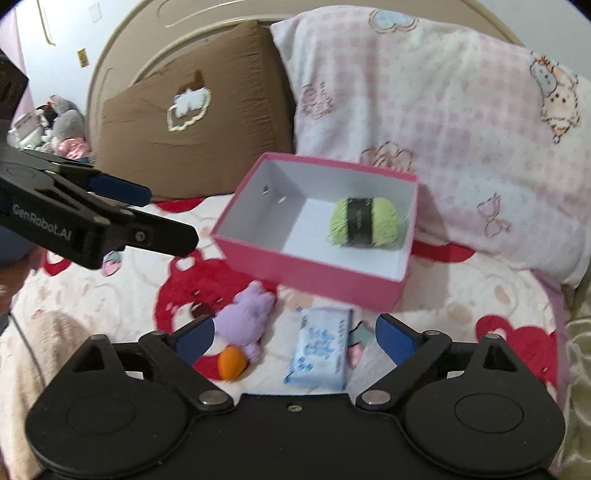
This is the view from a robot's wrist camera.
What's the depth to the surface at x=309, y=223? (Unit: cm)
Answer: I'd say 50.1 cm.
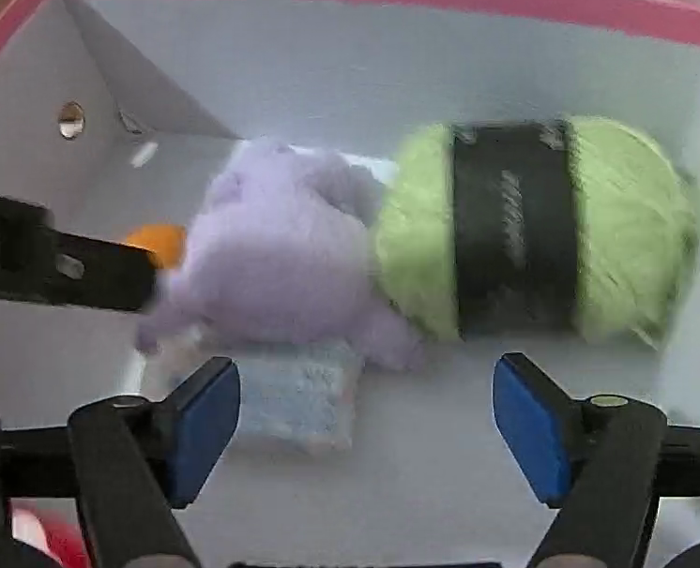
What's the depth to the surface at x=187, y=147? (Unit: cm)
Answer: I'd say 33.2 cm.
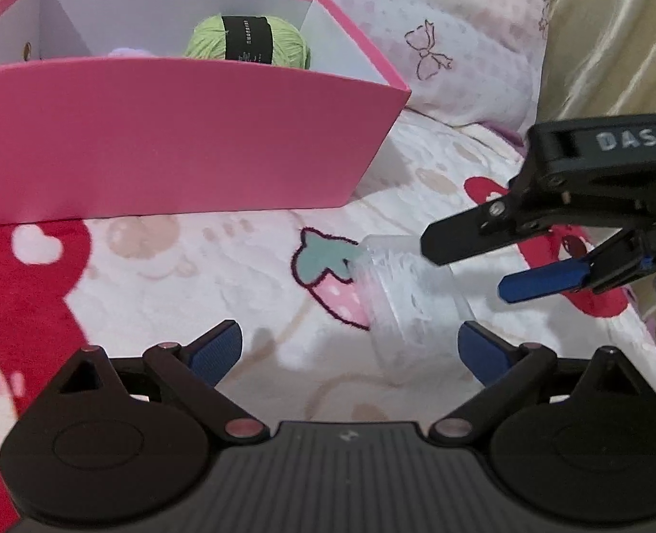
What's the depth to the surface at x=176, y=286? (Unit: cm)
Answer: I'd say 19.0 cm.
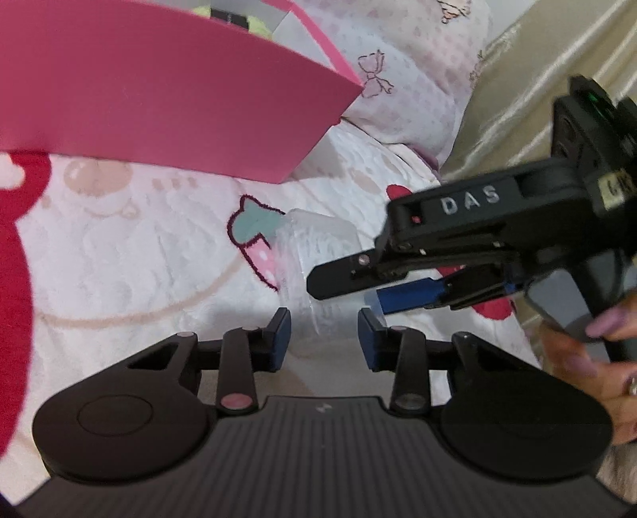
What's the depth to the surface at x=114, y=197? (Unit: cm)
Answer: I'd say 14.3 cm.
